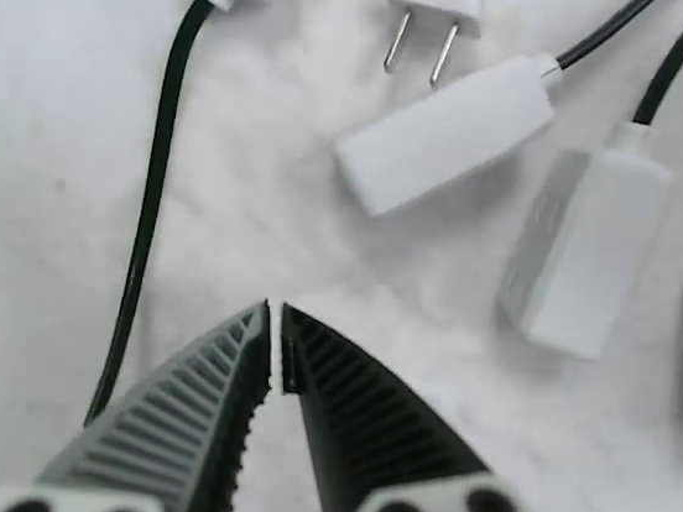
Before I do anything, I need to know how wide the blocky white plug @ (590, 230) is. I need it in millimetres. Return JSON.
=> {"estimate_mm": 29}
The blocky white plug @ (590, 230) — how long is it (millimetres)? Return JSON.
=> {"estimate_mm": 55}
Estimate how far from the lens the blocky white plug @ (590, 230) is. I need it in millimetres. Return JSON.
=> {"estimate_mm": 126}
